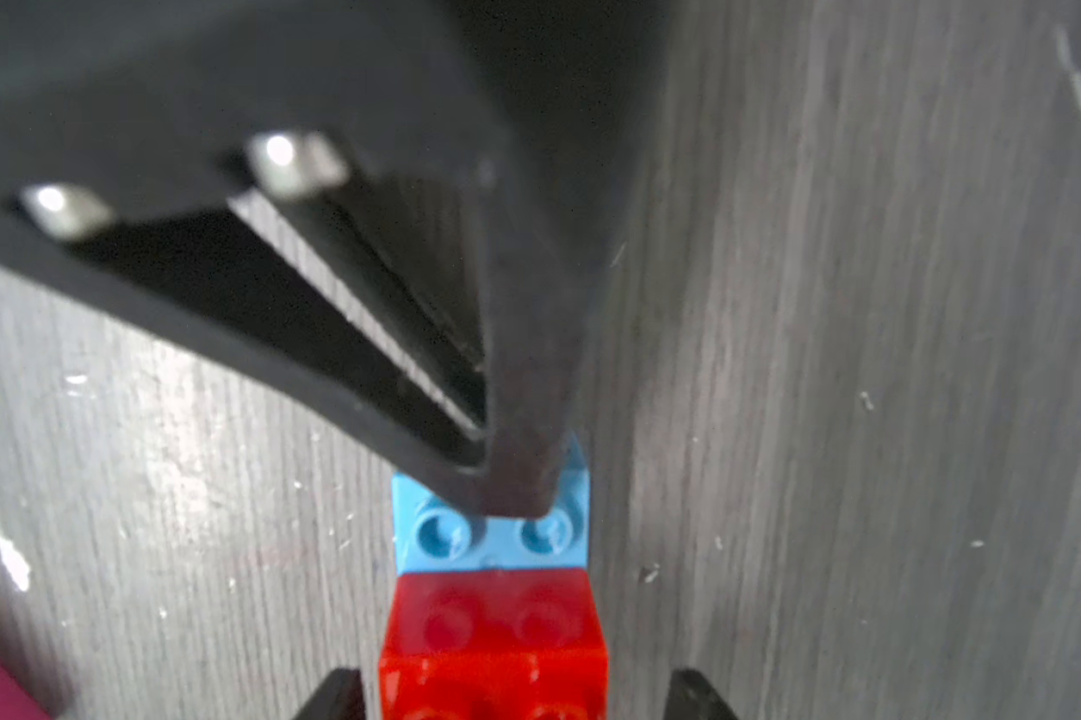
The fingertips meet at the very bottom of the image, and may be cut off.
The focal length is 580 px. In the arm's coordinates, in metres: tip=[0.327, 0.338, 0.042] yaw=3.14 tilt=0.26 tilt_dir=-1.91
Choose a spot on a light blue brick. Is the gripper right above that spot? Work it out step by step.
Light blue brick: pixel (442, 541)
Where the gripper would land: (540, 696)
Offset right in the image ≈ -0.015 m
Offset up in the image ≈ 0.026 m
Image right, in the arm's axes = (cos(yaw), sin(yaw)) = (cos(3.14), sin(3.14)) = (-1.000, 0.002)
Image up, in the arm's axes = (-sin(yaw), cos(yaw)) = (-0.002, -1.000)
Move = offset right * image right + offset up * image up = -0.015 * (-1.000, 0.002) + 0.026 * (-0.002, -1.000) = (0.015, -0.026) m
New position = tip + move = (0.327, 0.338) + (0.015, -0.026) = (0.342, 0.312) m
Distance to move = sqrt(0.015^2 + (-0.026)^2) = 0.030 m
Lined up (within 0.02 m)? 0.030 >= 0.02, so no
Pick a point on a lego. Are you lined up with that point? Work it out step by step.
Lego: pixel (493, 662)
Where the gripper would land: (540, 696)
Offset right in the image ≈ -0.008 m
Offset up in the image ≈ 0.017 m
Image right, in the arm's axes = (cos(yaw), sin(yaw)) = (cos(3.14), sin(3.14)) = (-1.000, 0.002)
Image up, in the arm's axes = (-sin(yaw), cos(yaw)) = (-0.002, -1.000)
Move = offset right * image right + offset up * image up = -0.008 * (-1.000, 0.002) + 0.017 * (-0.002, -1.000) = (0.008, -0.017) m
New position = tip + move = (0.327, 0.338) + (0.008, -0.017) = (0.335, 0.321) m
Distance to move = sqrt(0.008^2 + (-0.017)^2) = 0.019 m
Lined up (within 0.02 m)? 0.019 < 0.02, so yes
